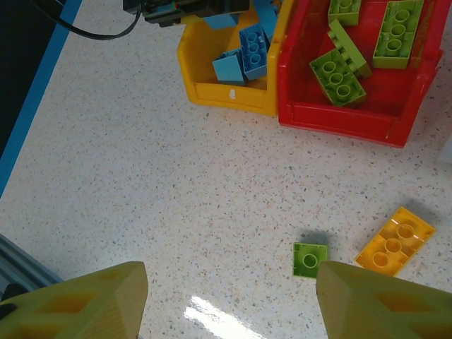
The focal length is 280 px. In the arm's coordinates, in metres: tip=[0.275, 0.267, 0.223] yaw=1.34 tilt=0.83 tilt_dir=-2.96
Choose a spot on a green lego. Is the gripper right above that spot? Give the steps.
Green lego: pixel (399, 26)
Where the gripper would land: (311, 259)
Gap right in the image ≈ 0.105 m
Gap up in the image ≈ 0.221 m
Image right, in the arm's axes = (cos(yaw), sin(yaw)) = (cos(1.34), sin(1.34)) = (0.229, 0.973)
Image up, in the arm's axes = (-sin(yaw), cos(yaw)) = (-0.973, 0.229)
Move = gap right · image right + gap up · image up = 0.105 · (0.229, 0.973) + 0.221 · (-0.973, 0.229) = (-0.191, 0.153) m
Target = tip + move = (0.275, 0.267) + (-0.191, 0.153) = (0.084, 0.420) m
Distance to move = √((-0.191)² + 0.153²) = 0.245 m
Lined up (within 0.02 m)? 0.245 ≥ 0.02, so no
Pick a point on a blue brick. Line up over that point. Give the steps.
Blue brick: pixel (220, 21)
Where the gripper would land: (311, 259)
Gap right in the image ≈ -0.054 m
Gap up in the image ≈ 0.221 m
Image right, in the arm's axes = (cos(yaw), sin(yaw)) = (cos(1.34), sin(1.34)) = (0.229, 0.973)
Image up, in the arm's axes = (-sin(yaw), cos(yaw)) = (-0.973, 0.229)
Move = gap right · image right + gap up · image up = -0.054 · (0.229, 0.973) + 0.221 · (-0.973, 0.229) = (-0.227, -0.002) m
Target = tip + move = (0.275, 0.267) + (-0.227, -0.002) = (0.048, 0.265) m
Distance to move = √((-0.227)² + (-0.002)²) = 0.227 m
Lined up before moving (within 0.02 m)? 0.227 ≥ 0.02, so no
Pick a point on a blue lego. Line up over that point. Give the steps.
Blue lego: pixel (228, 65)
Where the gripper would land: (311, 259)
Gap right in the image ≈ -0.075 m
Gap up in the image ≈ 0.223 m
Image right, in the arm's axes = (cos(yaw), sin(yaw)) = (cos(1.34), sin(1.34)) = (0.229, 0.973)
Image up, in the arm's axes = (-sin(yaw), cos(yaw)) = (-0.973, 0.229)
Move = gap right · image right + gap up · image up = -0.075 · (0.229, 0.973) + 0.223 · (-0.973, 0.229) = (-0.234, -0.022) m
Target = tip + move = (0.275, 0.267) + (-0.234, -0.022) = (0.041, 0.245) m
Distance to move = √((-0.234)² + (-0.022)²) = 0.235 m
Lined up before moving (within 0.02 m)? 0.235 ≥ 0.02, so no
